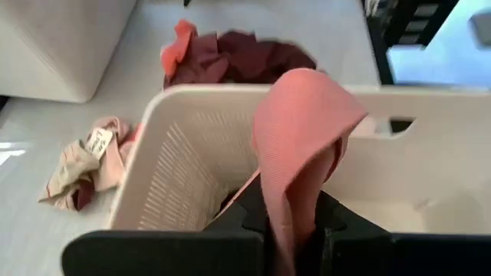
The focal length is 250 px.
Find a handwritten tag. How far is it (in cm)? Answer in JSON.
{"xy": [101, 136], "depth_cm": 38.5}
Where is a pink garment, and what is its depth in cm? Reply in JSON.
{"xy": [173, 54], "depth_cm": 42.0}
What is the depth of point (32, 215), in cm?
37.5
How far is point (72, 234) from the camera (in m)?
0.36
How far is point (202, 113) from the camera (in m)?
0.20
